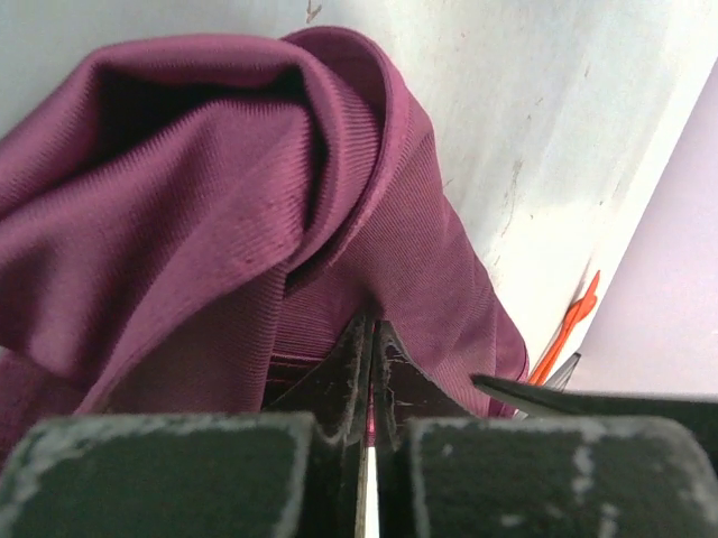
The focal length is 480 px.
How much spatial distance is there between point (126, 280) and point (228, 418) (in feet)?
0.18

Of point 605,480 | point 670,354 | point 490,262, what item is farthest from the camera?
point 670,354

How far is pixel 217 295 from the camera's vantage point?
0.08 meters

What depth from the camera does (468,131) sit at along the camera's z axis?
16.5 centimetres

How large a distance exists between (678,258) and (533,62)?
2.239 ft

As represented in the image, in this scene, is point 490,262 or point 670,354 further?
point 670,354

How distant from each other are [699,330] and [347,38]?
32.27 inches

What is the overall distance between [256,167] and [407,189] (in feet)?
0.16

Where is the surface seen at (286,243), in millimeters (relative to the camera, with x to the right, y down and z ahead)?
(-12, -4, 79)

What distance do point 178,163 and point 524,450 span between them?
6.7 centimetres

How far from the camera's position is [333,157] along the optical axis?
0.08 metres

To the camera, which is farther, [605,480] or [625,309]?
[625,309]

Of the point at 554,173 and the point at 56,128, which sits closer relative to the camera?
the point at 56,128

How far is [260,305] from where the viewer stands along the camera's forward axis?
0.279ft

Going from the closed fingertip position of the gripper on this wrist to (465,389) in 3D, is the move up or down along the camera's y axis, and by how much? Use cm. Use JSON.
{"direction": "down", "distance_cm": 3.5}

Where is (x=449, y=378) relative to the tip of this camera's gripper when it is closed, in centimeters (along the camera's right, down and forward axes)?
(3.3, 2.7, 4.9)

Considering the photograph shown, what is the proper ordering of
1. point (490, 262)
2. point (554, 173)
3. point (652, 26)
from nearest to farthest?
point (490, 262), point (554, 173), point (652, 26)

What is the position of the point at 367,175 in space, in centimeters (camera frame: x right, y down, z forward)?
(0.2, -1.7, 8.9)

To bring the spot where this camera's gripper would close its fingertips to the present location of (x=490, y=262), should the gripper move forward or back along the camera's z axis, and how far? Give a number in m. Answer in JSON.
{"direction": "forward", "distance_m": 0.093}

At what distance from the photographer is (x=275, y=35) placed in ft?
0.29

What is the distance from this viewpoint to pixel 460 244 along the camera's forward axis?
6.39 inches

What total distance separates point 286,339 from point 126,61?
0.07 metres

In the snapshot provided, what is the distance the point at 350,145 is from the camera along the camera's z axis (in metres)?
0.08

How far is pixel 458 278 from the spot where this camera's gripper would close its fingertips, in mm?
39

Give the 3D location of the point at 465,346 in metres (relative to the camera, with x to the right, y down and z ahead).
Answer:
(0.044, 0.032, 0.199)

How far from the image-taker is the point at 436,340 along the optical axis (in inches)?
7.05

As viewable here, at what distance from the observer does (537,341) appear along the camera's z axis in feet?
1.47
